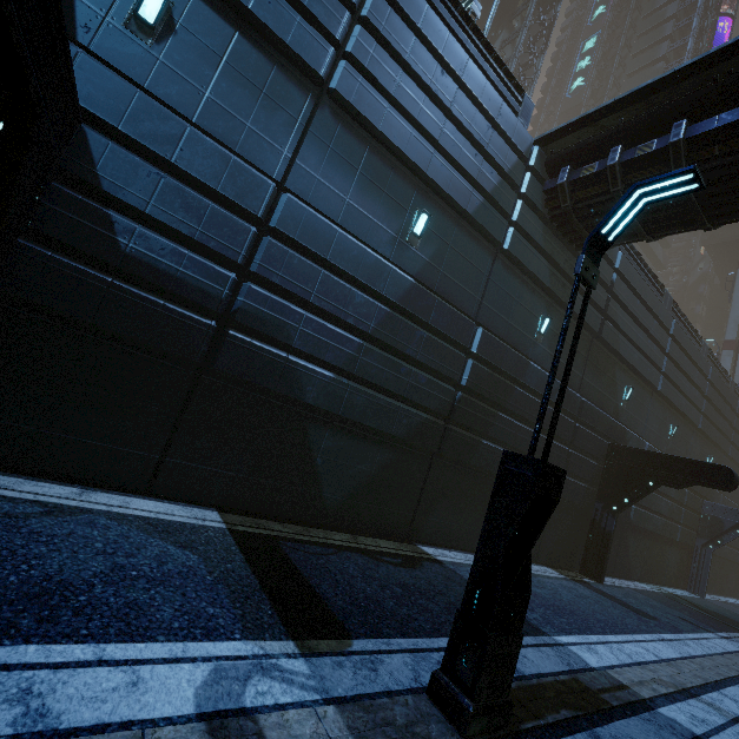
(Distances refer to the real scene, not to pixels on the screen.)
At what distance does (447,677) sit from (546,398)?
9.36 feet

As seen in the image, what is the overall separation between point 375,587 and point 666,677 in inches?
209

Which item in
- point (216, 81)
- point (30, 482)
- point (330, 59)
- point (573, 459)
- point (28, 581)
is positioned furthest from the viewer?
point (573, 459)

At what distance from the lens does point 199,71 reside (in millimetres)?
6344

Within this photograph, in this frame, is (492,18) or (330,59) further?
(492,18)

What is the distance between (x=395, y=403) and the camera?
28.7 ft

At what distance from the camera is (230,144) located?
6671 mm

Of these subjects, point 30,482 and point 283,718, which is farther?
point 30,482

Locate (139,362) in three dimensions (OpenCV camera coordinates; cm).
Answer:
(-371, -12, 610)

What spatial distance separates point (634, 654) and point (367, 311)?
8369mm

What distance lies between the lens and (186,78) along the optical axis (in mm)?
6245

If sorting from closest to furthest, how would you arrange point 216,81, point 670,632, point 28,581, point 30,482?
1. point 28,581
2. point 30,482
3. point 216,81
4. point 670,632

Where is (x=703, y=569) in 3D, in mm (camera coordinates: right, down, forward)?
(17748, 10651, 20063)

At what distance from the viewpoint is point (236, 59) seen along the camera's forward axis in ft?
21.8

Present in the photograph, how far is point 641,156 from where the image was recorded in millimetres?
9190

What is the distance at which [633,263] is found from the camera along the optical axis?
52.1 ft

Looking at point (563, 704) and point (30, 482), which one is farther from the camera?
point (30, 482)

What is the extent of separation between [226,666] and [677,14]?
69.2 metres

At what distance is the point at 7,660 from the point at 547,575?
1253 centimetres

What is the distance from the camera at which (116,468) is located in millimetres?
6010

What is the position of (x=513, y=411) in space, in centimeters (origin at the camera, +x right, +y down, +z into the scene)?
(428, 126, 1120)

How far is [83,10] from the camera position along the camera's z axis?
18.0 feet

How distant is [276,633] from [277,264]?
568 cm
